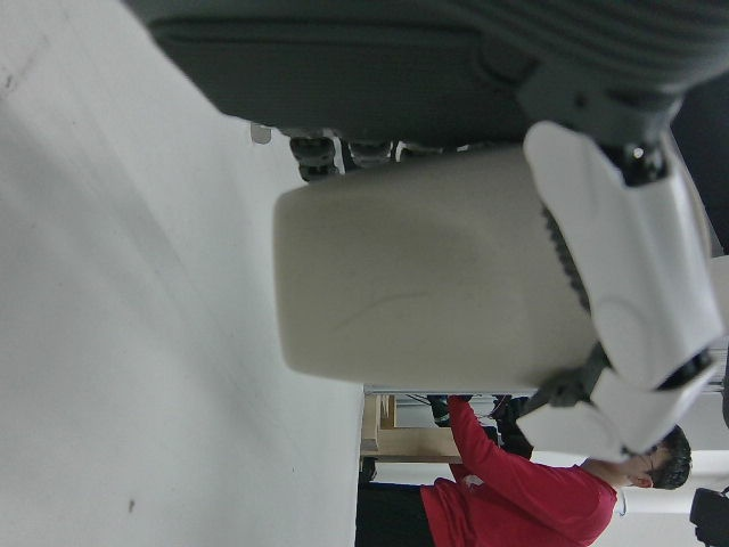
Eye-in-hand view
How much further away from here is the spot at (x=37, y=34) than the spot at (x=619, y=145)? approximately 17.7 centimeters
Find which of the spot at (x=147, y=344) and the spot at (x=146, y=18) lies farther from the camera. the spot at (x=147, y=344)
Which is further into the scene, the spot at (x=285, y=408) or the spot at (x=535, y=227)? the spot at (x=285, y=408)
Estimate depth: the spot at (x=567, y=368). approximately 11.4 centimeters
